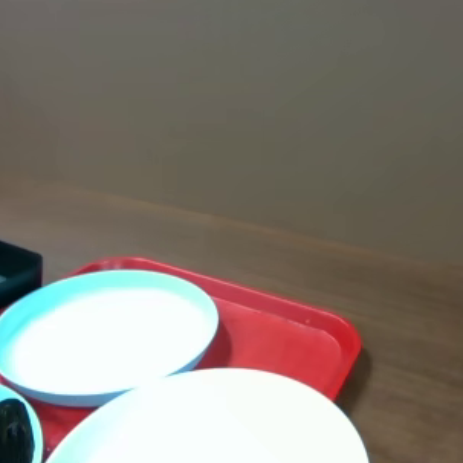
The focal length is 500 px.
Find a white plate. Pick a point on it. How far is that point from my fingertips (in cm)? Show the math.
Where the fingertips would meet: at (269, 424), depth: about 9.5 cm
White plate: at (222, 443), depth: about 32.2 cm
Ahead = object depth - fingertip depth = 32.2 - 9.5 = 22.7 cm
Right of the fingertips: about -3.1 cm
Down from the fingertips: about 9.6 cm
Straight-line distance = sqrt(ahead^2 + right^2 + down^2) = sqrt(22.7^2 + (-3.1)^2 + 9.6^2) = 24.8 cm
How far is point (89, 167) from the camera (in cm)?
78.5
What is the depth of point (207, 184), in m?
0.70
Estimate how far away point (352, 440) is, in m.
0.30
